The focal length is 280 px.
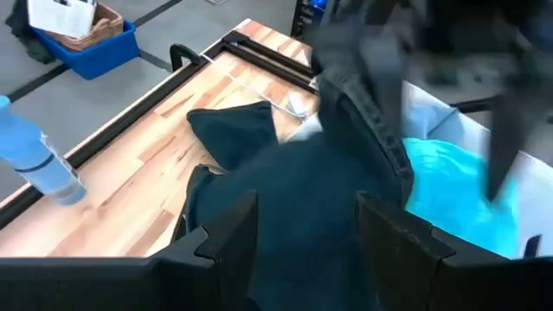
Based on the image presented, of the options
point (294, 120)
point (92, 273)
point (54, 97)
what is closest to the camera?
point (92, 273)

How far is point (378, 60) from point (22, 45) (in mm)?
2785

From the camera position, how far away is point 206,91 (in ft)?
2.443

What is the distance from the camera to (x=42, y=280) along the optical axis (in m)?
0.035

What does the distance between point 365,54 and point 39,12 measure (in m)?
2.237

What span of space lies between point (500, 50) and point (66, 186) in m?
0.603

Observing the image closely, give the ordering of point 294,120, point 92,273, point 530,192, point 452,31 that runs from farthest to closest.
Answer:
point 294,120
point 530,192
point 452,31
point 92,273

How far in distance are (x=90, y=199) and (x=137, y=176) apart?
0.092m

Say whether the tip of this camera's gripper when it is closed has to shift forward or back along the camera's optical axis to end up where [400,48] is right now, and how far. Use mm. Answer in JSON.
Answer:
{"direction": "forward", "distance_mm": 55}

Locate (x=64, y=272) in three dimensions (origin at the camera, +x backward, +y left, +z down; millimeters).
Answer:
(-35, 27, 14)

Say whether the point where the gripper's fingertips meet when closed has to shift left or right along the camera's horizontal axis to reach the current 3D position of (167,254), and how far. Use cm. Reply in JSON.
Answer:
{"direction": "left", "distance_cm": 3.4}

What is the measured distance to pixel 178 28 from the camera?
2428mm

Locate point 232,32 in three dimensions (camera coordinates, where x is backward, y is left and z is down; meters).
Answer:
(-0.893, 0.151, -0.404)

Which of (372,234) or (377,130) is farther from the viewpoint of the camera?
(377,130)

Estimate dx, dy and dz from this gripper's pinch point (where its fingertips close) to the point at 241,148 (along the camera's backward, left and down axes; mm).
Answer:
(-511, 93, -42)

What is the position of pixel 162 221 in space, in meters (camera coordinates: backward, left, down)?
(-0.529, 0.221, 0.120)

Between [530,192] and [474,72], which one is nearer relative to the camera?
[474,72]

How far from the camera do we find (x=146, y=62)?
2.132 metres

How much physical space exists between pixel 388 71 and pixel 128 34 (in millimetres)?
2311

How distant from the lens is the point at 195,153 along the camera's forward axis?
62.8 centimetres

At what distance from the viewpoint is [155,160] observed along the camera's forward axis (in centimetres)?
60.2

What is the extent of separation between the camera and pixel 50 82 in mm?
1869

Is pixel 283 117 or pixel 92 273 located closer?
pixel 92 273

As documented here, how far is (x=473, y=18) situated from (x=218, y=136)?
1.700 ft

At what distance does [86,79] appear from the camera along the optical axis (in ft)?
6.358

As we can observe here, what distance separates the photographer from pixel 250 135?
25.13 inches

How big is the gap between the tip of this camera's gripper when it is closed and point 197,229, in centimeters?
4.8
